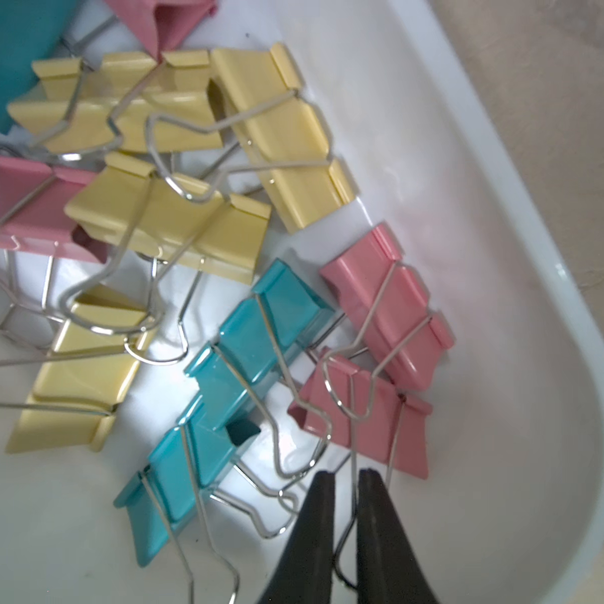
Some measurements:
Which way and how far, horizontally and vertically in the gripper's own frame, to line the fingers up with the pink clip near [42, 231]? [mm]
Left by 92 mm, up by 59 mm
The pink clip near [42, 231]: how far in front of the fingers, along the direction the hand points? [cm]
Approximately 3.6 cm
